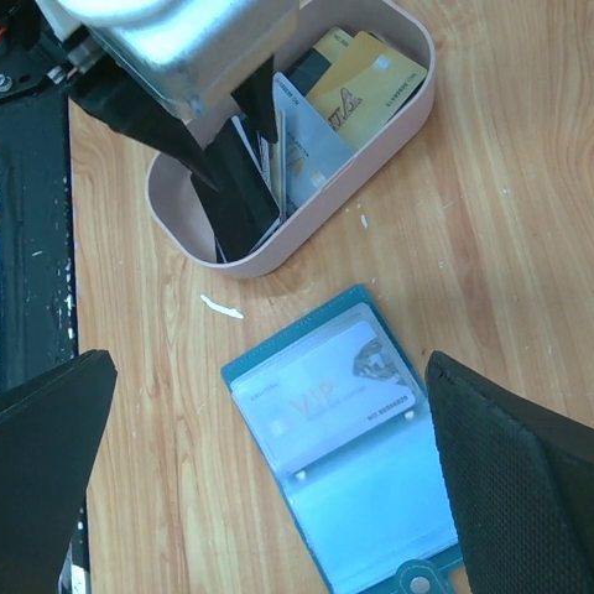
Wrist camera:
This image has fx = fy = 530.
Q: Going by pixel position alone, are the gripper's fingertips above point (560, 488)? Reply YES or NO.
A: YES.
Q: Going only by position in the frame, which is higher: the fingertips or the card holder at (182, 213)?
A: The card holder at (182, 213).
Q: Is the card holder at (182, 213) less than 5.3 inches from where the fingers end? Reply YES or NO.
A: NO.
